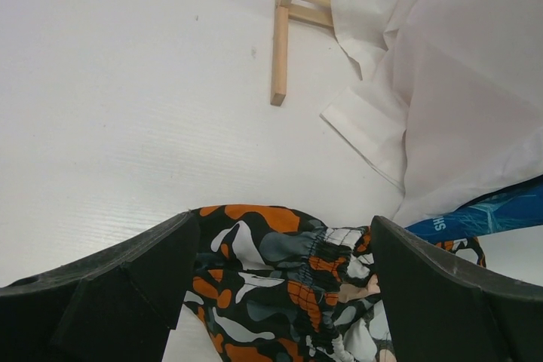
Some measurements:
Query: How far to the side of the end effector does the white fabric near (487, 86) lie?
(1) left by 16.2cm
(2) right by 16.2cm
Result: 2
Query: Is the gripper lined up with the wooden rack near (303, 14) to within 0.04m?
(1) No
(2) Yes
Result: 1
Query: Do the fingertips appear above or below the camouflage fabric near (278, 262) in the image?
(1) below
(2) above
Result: 2
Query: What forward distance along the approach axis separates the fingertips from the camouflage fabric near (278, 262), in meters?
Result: 0.011m
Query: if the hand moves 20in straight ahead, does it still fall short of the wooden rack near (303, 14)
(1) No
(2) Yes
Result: 1
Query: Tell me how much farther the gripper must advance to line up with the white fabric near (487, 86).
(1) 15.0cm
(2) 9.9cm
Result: 1
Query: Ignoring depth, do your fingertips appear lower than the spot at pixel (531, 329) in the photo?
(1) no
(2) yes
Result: 1
